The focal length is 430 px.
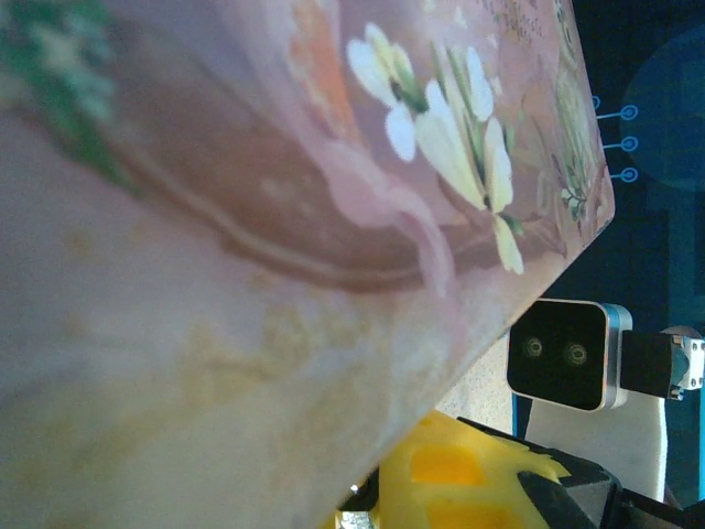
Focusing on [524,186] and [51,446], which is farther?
[524,186]

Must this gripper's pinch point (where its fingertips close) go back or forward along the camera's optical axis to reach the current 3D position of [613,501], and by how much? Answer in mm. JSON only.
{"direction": "forward", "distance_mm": 44}

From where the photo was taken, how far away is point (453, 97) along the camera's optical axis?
7.3 cm

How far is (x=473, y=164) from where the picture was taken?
0.076 meters

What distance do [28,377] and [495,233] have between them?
2.81 inches

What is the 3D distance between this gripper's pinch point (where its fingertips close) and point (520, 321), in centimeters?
11.6

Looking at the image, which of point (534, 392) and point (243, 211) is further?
point (534, 392)

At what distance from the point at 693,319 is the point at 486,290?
0.560 meters

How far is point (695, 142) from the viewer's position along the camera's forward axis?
477 mm

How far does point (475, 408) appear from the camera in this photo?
0.422 metres

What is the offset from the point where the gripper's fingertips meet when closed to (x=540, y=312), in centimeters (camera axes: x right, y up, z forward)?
(7.7, 1.4, 8.6)

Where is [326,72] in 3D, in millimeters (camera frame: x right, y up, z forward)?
(-3, 23, 52)

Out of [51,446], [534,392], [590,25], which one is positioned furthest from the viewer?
[590,25]

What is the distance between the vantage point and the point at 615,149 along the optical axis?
519 mm

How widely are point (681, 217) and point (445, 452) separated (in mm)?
563

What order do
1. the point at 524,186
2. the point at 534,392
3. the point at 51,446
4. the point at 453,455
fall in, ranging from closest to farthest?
the point at 51,446
the point at 453,455
the point at 524,186
the point at 534,392

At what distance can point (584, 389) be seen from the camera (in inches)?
6.30

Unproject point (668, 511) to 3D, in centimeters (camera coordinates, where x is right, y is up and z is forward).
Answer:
(10.5, -8.2, 14.2)

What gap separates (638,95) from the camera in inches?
19.73

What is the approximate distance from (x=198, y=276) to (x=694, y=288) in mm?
606

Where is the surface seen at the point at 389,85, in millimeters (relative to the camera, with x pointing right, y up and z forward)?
(5, 25, 61)

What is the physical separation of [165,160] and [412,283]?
0.036 m

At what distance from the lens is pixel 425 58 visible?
0.221ft

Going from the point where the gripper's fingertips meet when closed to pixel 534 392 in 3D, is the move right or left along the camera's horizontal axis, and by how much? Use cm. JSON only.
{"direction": "right", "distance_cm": 7.4}

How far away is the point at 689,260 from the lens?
0.489 m

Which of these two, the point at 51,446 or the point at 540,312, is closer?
the point at 51,446
